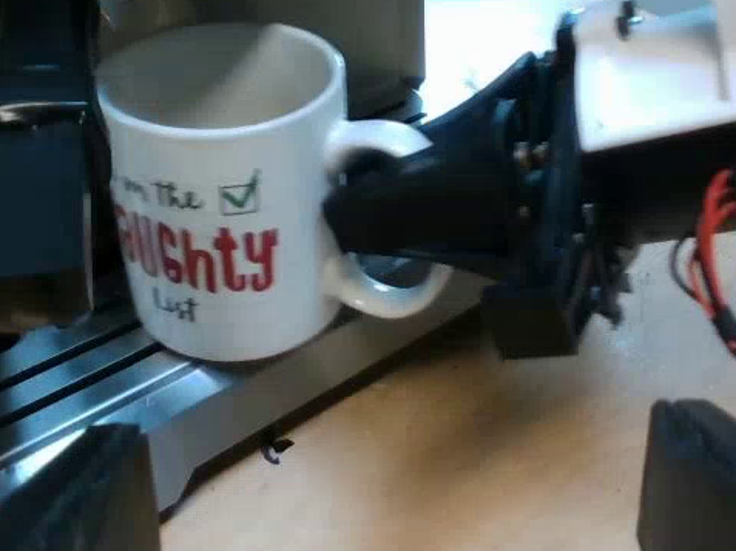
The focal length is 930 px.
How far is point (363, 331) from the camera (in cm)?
36.9
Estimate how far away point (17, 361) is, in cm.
32.9
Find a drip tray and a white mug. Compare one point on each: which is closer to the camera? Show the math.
Drip tray: pixel (11, 398), depth ≈ 31.5 cm
White mug: pixel (235, 136), depth ≈ 27.0 cm
Comparison: 27.0 < 31.5
Answer: white mug
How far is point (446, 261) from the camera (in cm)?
28.5
